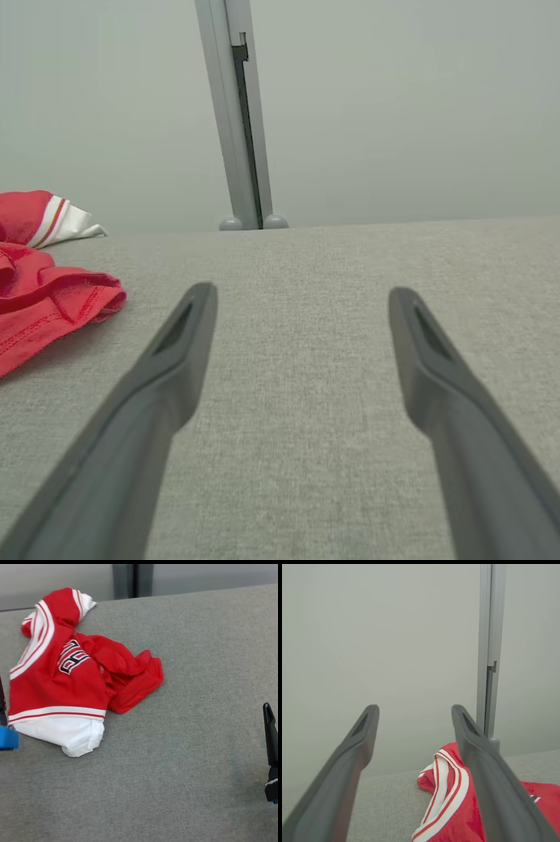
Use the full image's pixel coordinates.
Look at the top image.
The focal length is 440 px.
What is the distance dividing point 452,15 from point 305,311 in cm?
44.6

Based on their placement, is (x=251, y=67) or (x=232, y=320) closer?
(x=232, y=320)

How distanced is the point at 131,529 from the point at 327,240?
30.8 cm

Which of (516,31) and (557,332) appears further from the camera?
(516,31)

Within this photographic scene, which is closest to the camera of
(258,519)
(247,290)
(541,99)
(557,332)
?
(258,519)

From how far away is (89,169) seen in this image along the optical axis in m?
0.665

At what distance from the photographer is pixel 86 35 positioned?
0.561 m

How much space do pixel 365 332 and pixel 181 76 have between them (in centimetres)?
47.7

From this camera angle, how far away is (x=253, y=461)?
188 mm

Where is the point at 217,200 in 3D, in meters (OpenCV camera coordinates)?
(-0.094, -0.121, 0.669)

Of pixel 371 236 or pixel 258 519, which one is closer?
pixel 258 519

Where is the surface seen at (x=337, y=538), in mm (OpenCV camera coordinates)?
(21, 95, 159)

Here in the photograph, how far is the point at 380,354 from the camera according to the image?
0.761 feet

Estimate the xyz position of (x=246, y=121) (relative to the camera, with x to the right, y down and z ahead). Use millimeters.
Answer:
(-46, -223, 610)

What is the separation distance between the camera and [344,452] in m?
0.186

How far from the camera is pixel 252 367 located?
0.764 ft

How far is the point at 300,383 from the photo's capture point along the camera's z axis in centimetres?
22.0

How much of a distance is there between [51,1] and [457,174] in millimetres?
573

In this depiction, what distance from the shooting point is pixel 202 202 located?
673mm

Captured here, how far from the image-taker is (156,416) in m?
0.075

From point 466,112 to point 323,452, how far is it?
1.717ft

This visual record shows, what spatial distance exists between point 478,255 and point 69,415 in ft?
0.917

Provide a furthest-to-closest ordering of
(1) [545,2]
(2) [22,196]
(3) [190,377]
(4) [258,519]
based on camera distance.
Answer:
1. (1) [545,2]
2. (2) [22,196]
3. (4) [258,519]
4. (3) [190,377]
